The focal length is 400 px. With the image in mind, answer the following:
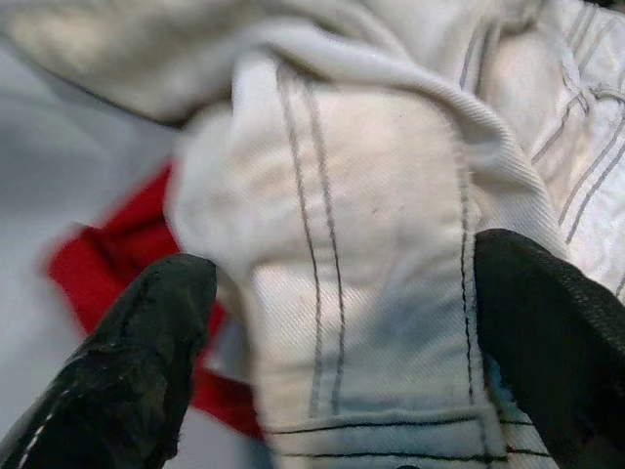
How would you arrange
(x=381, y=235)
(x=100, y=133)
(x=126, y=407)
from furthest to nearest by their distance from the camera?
(x=100, y=133)
(x=381, y=235)
(x=126, y=407)

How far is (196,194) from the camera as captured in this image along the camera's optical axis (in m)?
0.105

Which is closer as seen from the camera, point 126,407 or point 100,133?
point 126,407

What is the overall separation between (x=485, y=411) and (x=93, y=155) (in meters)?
0.204

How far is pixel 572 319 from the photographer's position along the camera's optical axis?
0.214 feet

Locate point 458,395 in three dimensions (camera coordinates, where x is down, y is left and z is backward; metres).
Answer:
(0.037, -0.032, -0.088)

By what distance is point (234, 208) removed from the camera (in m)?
0.099

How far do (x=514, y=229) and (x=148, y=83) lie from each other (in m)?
0.195

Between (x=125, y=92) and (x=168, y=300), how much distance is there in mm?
186

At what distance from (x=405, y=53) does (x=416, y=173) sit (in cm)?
4.7

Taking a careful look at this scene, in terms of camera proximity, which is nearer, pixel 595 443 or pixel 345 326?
pixel 595 443

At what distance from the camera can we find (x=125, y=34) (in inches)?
8.31

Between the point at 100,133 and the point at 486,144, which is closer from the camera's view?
the point at 486,144

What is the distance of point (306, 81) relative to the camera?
0.356 feet

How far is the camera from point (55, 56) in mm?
236

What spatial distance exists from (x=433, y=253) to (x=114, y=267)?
0.374ft

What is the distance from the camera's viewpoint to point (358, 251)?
3.68 inches

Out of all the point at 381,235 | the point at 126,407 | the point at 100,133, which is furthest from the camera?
the point at 100,133

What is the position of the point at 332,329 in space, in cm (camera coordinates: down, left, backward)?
(2.3, -0.5, -9.3)

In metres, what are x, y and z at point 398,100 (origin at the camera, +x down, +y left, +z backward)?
(-0.033, -0.022, -0.099)

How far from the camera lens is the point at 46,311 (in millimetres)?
143

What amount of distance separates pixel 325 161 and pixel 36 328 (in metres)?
0.120

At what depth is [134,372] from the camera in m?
0.061
